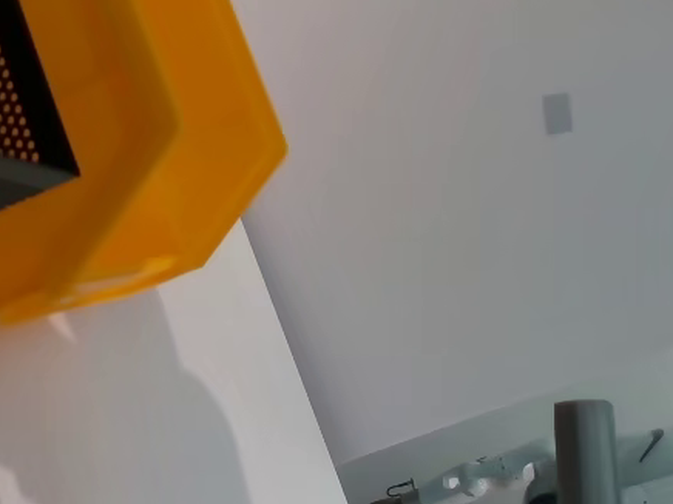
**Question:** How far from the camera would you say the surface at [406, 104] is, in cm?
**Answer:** Roughly 75.6 centimeters.

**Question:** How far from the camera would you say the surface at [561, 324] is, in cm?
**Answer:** Roughly 74.2 centimeters.

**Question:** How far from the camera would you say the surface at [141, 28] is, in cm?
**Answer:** Roughly 29.5 centimeters.

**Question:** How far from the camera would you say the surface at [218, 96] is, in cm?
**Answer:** Roughly 42.7 centimeters.

